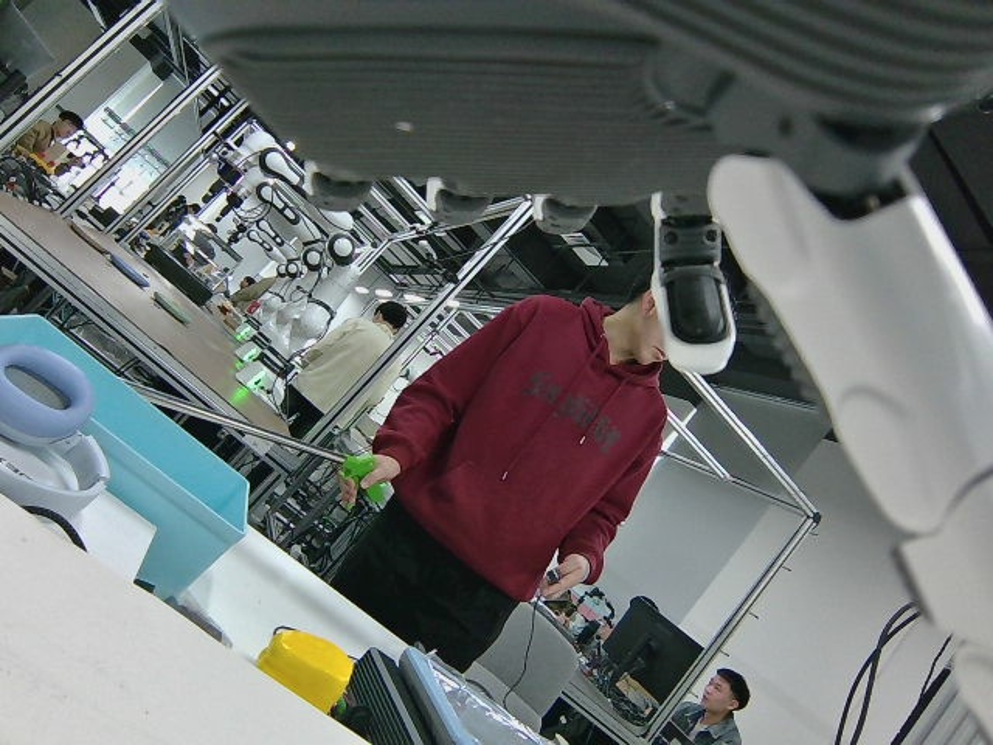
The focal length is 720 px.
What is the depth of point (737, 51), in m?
0.07
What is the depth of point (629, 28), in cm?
7.8
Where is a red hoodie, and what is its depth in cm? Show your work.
Location: (525, 441)
Opposite edges: (442, 542), (620, 364)
Size in pixels = sqrt((620 - 442)^2 + (542 - 364)^2) = 252 px
True size: about 54.3 cm
Distance = focal length * true size / size in pixels = 720 * 54.3 / 252 = 155.1 cm
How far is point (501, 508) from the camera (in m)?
1.52
